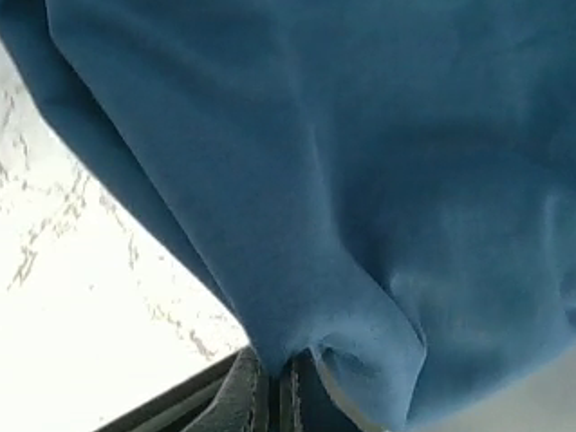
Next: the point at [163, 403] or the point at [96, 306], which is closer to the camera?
the point at [96, 306]
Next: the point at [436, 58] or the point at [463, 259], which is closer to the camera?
the point at [463, 259]
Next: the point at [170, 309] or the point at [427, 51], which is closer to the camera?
the point at [427, 51]
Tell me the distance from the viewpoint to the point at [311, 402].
10.5 cm
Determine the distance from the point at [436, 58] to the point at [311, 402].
14.6 cm
